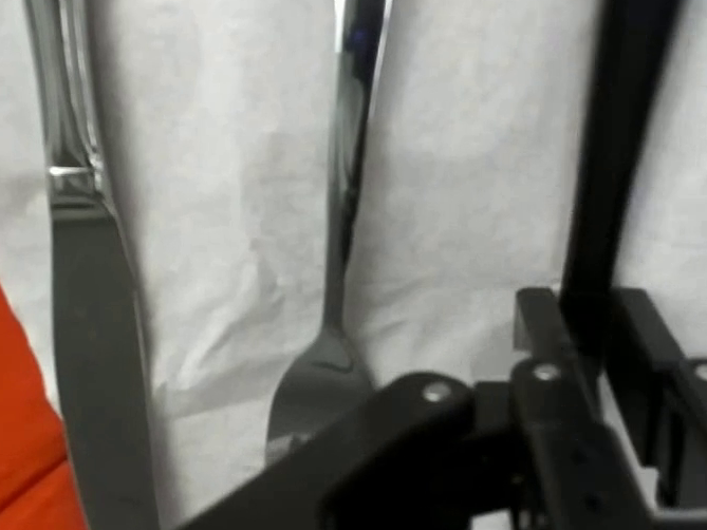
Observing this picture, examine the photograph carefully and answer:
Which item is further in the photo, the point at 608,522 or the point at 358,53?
the point at 358,53

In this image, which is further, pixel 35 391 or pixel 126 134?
pixel 35 391

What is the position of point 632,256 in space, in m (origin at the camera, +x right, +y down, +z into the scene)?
(0.060, -0.002, 0.162)

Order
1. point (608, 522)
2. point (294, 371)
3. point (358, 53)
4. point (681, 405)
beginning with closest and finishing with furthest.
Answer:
point (608, 522)
point (681, 405)
point (358, 53)
point (294, 371)

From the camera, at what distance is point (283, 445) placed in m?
0.185

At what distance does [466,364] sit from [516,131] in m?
0.054

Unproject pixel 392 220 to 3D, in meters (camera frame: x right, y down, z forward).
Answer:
(0.009, -0.010, 0.166)

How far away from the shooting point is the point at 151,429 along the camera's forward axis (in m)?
0.189

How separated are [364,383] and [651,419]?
0.065 m

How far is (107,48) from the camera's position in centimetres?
16.3

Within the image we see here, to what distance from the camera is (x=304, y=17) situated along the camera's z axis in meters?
0.156

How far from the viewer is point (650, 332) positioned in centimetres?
14.3

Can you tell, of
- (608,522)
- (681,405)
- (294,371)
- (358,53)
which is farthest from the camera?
(294,371)

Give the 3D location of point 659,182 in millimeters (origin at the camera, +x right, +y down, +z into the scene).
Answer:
(64, -18, 157)

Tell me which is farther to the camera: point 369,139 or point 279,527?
point 369,139

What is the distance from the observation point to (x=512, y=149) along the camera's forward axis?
0.158 m

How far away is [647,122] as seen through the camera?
15.3cm

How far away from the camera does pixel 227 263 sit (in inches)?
6.81

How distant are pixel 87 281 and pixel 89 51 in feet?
0.161

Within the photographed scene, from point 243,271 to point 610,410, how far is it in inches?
3.49

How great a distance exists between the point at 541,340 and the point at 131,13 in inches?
4.04

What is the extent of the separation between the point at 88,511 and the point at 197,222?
0.269 feet

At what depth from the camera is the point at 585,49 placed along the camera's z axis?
5.93 inches
